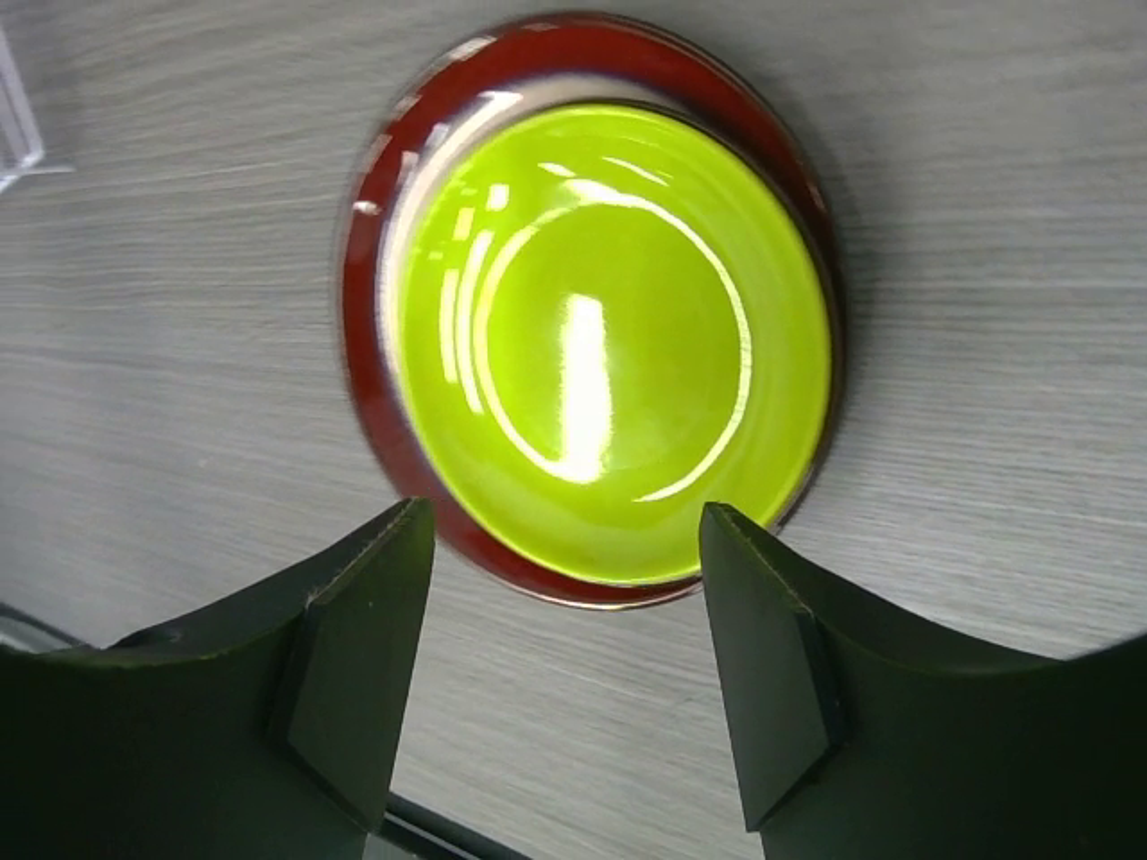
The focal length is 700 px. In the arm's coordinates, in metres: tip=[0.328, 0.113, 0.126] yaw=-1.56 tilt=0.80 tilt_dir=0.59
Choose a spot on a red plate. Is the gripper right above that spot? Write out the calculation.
Red plate: pixel (386, 395)
Where the gripper would land: (696, 436)
Error right in the picture ≈ -0.135 m
Error up in the picture ≈ -0.001 m
Picture right, in the arm's axes = (cos(yaw), sin(yaw)) = (cos(-1.56), sin(-1.56)) = (0.011, -1.000)
Picture up, in the arm's axes = (-sin(yaw), cos(yaw)) = (1.000, 0.011)
Move = error right · picture right + error up · picture up = -0.135 · (0.011, -1.000) + (-0.001) · (1.000, 0.011) = (-0.002, 0.135) m
New position = tip + move = (0.328, 0.113) + (-0.002, 0.135) = (0.326, 0.248) m
Length of the move = √((-0.002)² + 0.135²) = 0.135 m
Lined up (within 0.02 m)? 0.135 ≥ 0.02, so no
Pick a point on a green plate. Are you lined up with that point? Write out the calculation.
Green plate: pixel (610, 341)
Where the gripper would land: (696, 436)
Error right in the picture ≈ -0.031 m
Error up in the picture ≈ 0.027 m
Picture right, in the arm's axes = (cos(yaw), sin(yaw)) = (cos(-1.56), sin(-1.56)) = (0.011, -1.000)
Picture up, in the arm's axes = (-sin(yaw), cos(yaw)) = (1.000, 0.011)
Move = error right · picture right + error up · picture up = -0.031 · (0.011, -1.000) + 0.027 · (1.000, 0.011) = (0.027, 0.031) m
New position = tip + move = (0.328, 0.113) + (0.027, 0.031) = (0.355, 0.144) m
Length of the move = √(0.027² + 0.031²) = 0.041 m
Lined up (within 0.02 m)? 0.041 ≥ 0.02, so no
